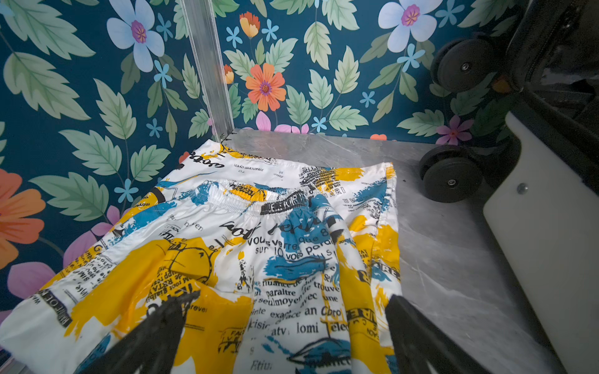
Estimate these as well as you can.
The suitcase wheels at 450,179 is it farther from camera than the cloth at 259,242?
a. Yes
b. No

a. Yes

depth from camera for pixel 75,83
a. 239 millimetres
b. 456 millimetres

a. 239 millimetres

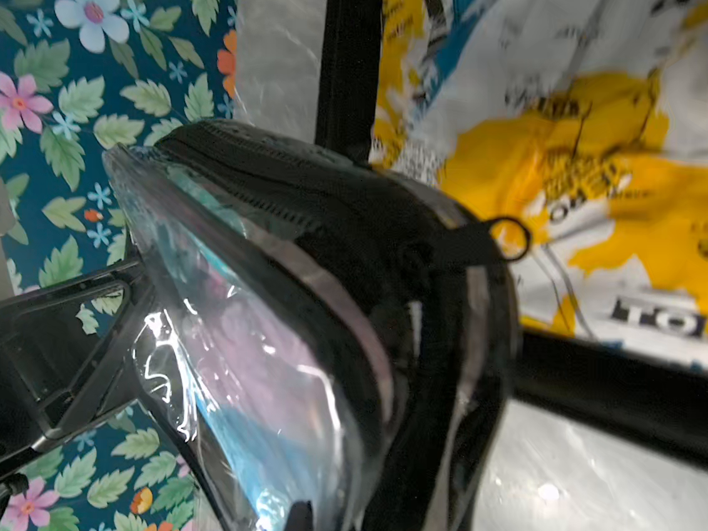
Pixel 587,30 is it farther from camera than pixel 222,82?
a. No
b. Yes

a. No

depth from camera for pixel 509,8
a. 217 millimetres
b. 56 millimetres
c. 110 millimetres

a. 217 millimetres

